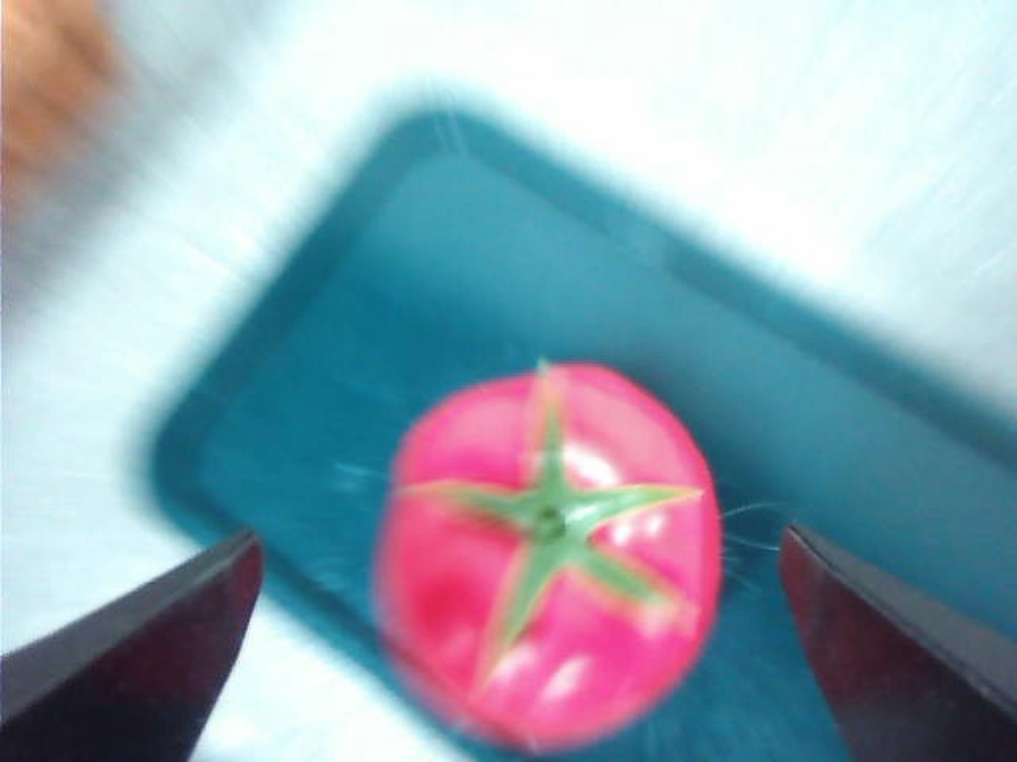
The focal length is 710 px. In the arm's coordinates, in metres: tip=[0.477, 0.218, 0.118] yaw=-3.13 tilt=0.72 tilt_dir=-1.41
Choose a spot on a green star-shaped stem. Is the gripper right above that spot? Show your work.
Green star-shaped stem: pixel (556, 516)
Where the gripper would land: (535, 558)
Error right in the picture ~ 0.004 m
Error up in the picture ~ 0.008 m
Picture right, in the arm's axes = (cos(yaw), sin(yaw)) = (cos(-3.13), sin(-3.13)) = (-1.000, -0.012)
Picture up, in the arm's axes = (-sin(yaw), cos(yaw)) = (0.012, -1.000)
Move = error right * picture right + error up * picture up = 0.004 * (-1.000, -0.012) + 0.008 * (0.012, -1.000) = (-0.004, -0.008) m
Target = tip + move = (0.477, 0.218) + (-0.004, -0.008) = (0.473, 0.210) m
Length of the move = sqrt((-0.004)**2 + (-0.008)**2) = 0.009 m
Lined up (within 0.02 m)? 0.009 < 0.02, so yes
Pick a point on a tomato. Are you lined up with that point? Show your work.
Tomato: pixel (549, 567)
Where the gripper would land: (535, 558)
Error right in the picture ~ 0.002 m
Error up in the picture ~ -0.002 m
Picture right, in the arm's axes = (cos(yaw), sin(yaw)) = (cos(-3.13), sin(-3.13)) = (-1.000, -0.012)
Picture up, in the arm's axes = (-sin(yaw), cos(yaw)) = (0.012, -1.000)
Move = error right * picture right + error up * picture up = 0.002 * (-1.000, -0.012) + (-0.002) * (0.012, -1.000) = (-0.002, 0.002) m
Target = tip + move = (0.477, 0.218) + (-0.002, 0.002) = (0.475, 0.220) m
Length of the move = sqrt((-0.002)**2 + 0.002**2) = 0.003 m
Lined up (within 0.02 m)? 0.003 < 0.02, so yes
